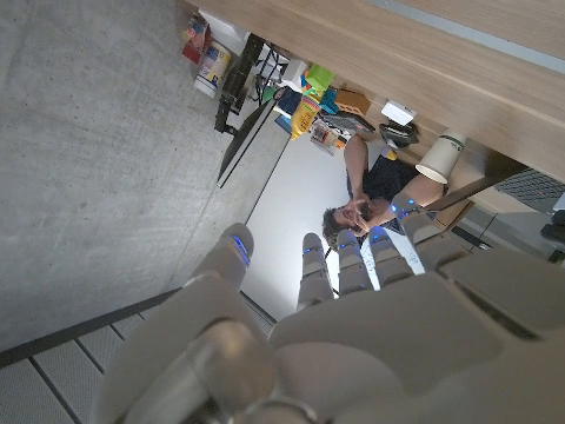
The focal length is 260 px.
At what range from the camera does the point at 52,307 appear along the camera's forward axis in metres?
1.235

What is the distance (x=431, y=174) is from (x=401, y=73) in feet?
1.073

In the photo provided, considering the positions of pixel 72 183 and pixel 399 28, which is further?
pixel 72 183

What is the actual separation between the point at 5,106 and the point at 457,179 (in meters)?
1.514

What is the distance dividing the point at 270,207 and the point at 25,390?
1836 millimetres

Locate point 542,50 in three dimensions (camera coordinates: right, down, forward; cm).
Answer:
(26.0, -14.8, 26.9)

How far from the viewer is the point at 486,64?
325 millimetres

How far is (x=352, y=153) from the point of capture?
1298 mm

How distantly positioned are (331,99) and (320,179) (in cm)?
142.5

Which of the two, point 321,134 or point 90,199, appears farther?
point 321,134

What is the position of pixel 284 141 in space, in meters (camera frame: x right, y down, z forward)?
(0.018, -0.589, 2.440)

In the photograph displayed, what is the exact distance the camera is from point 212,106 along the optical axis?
154.2cm

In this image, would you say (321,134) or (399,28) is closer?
(399,28)

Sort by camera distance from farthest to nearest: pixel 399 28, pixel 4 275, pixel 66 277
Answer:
pixel 66 277 > pixel 4 275 > pixel 399 28

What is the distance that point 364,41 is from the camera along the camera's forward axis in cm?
43.4

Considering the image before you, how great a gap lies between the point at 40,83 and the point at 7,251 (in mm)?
599

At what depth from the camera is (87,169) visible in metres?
1.122

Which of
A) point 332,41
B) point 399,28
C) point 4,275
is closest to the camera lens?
point 399,28

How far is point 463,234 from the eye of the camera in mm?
1927

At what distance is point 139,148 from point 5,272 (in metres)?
0.690

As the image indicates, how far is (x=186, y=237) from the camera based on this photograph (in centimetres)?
187.1

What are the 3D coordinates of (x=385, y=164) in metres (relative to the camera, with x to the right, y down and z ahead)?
(0.510, -0.214, 1.301)

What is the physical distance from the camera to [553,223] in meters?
0.474
